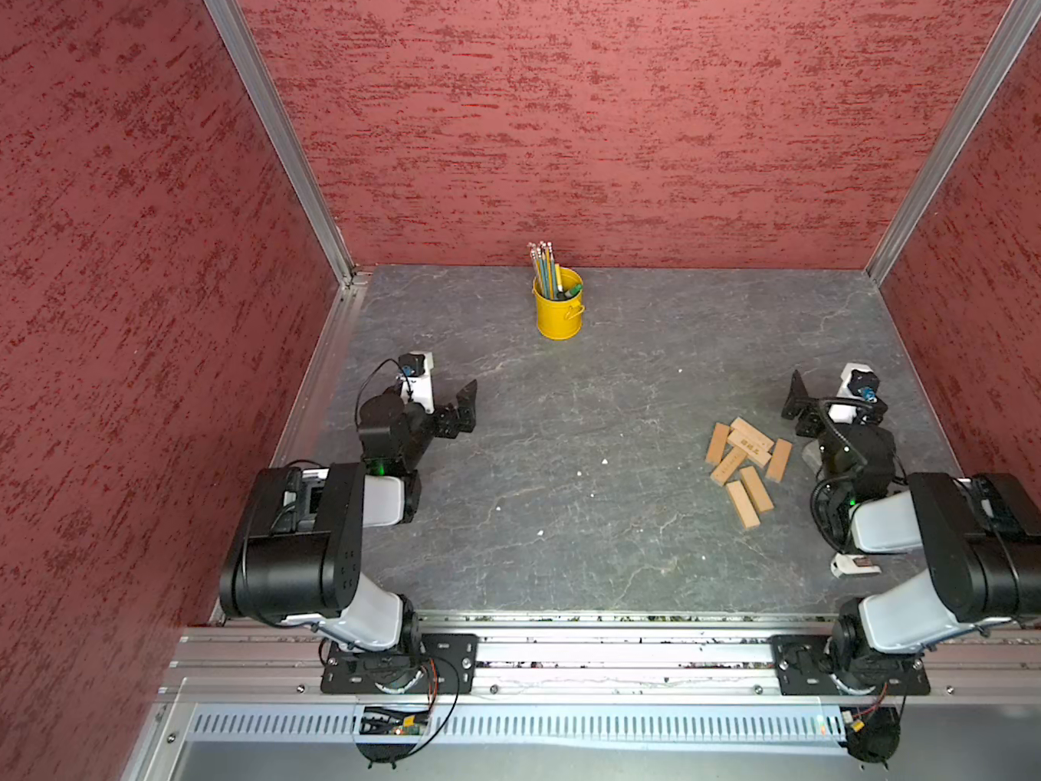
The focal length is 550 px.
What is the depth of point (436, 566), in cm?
84.3
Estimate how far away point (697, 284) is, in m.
1.219
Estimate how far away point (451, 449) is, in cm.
96.4
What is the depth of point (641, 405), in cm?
102.2
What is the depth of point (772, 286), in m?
1.223
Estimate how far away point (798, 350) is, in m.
1.110
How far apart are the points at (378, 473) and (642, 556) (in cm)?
41.1
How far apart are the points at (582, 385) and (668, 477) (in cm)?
23.4
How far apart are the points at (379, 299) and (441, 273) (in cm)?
14.3
